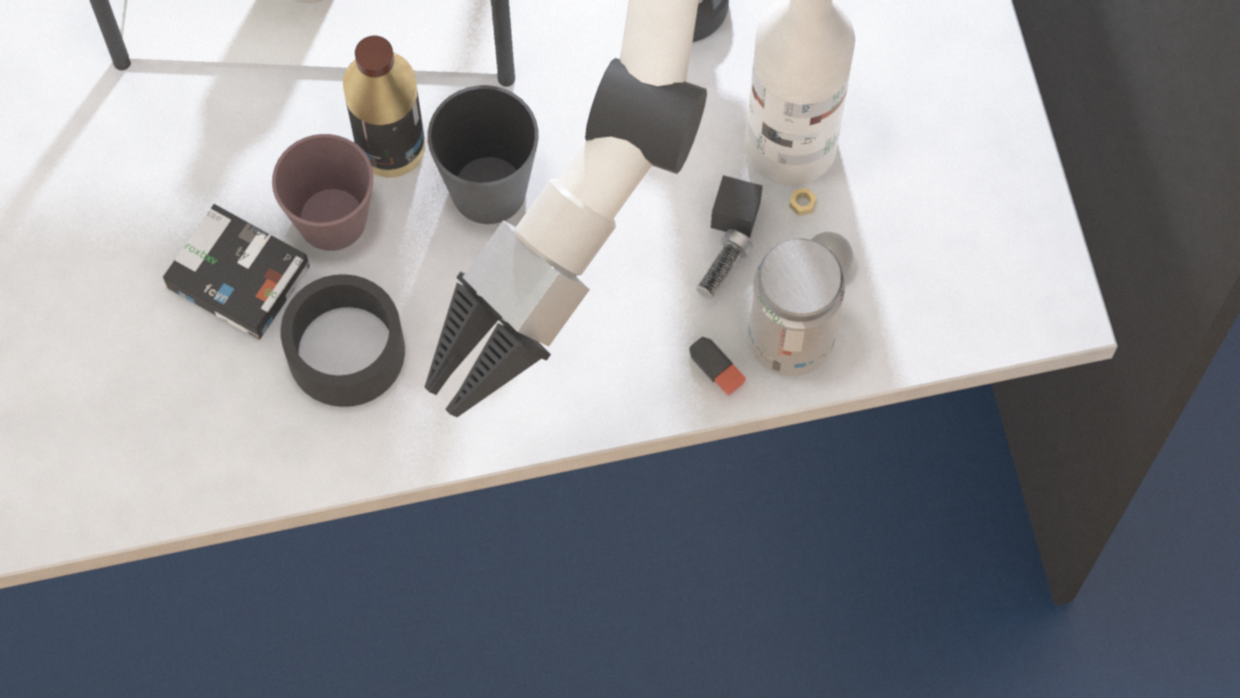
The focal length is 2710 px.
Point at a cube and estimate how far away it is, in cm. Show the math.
Position in the image: (736, 205)
Opposite edges: (730, 228), (743, 180)
Size in pixels = √((743 - 730)² + (228 - 180)²) = 50 px
True size ≈ 4.0 cm
Depth = focal length × true size / size in pixels = 2710 × 4.0 / 50 = 216.8 cm
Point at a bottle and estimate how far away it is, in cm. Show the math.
Position in the image: (384, 107)
Opposite edges: (348, 112), (418, 100)
Size in pixels = √((418 - 348)² + (112 - 100)²) = 71 px
True size ≈ 5.5 cm
Depth = focal length × true size / size in pixels = 2710 × 5.5 / 71 = 209.9 cm
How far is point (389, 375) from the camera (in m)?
2.132
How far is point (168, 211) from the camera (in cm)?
220.8
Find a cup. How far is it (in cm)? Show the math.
Position in the image: (324, 190)
Opposite edges: (294, 143), (362, 232)
Size in pixels = √((362 - 294)² + (232 - 143)²) = 112 px
True size ≈ 8.9 cm
Depth = focal length × true size / size in pixels = 2710 × 8.9 / 112 = 215.3 cm
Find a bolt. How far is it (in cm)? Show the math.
Position in the image: (724, 261)
Opposite edges: (702, 295), (743, 234)
Size in pixels = √((743 - 702)² + (295 - 234)²) = 73 px
True size ≈ 6.0 cm
Depth = focal length × true size / size in pixels = 2710 × 6.0 / 73 = 222.7 cm
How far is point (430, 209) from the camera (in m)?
2.209
